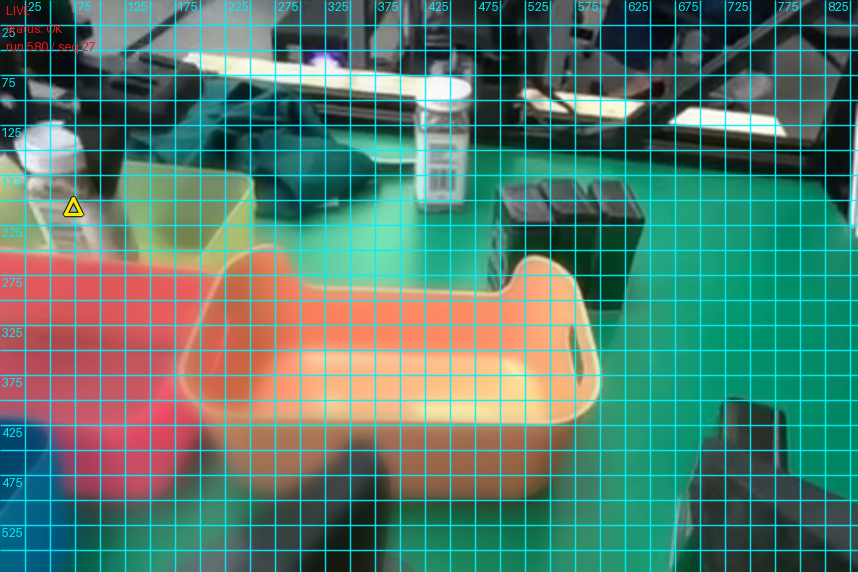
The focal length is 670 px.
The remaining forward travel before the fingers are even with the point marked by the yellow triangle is 14 inches.
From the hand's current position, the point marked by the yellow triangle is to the left.
